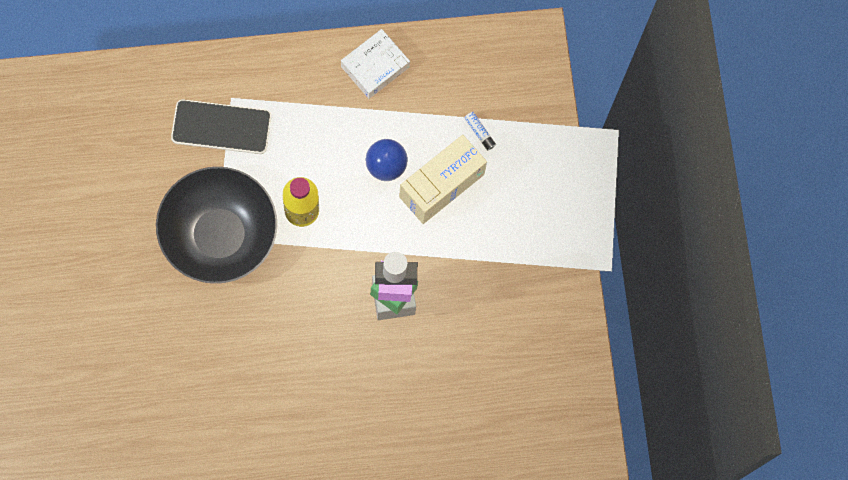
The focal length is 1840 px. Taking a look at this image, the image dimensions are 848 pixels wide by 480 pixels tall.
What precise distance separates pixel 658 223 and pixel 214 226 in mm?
810

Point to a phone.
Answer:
[221, 126]

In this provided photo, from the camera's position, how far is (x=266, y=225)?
2.851m

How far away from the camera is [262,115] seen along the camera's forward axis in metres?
2.919

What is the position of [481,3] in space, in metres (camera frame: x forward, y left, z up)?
(3.758, -0.117, 0.482)

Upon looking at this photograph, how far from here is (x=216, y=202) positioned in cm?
288.1

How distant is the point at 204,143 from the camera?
2903 millimetres

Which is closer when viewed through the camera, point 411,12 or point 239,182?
point 239,182

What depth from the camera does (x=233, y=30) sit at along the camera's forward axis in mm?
3722

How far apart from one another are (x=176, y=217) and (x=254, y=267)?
0.156m

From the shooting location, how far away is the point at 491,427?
2815mm

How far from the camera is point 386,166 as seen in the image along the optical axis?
285.0cm

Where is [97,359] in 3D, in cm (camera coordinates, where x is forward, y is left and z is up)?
(281.8, 49.9, -18.3)

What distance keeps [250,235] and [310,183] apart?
0.479ft

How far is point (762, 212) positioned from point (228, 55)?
1243 millimetres

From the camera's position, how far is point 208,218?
2877mm

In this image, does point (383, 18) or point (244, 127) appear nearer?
point (244, 127)
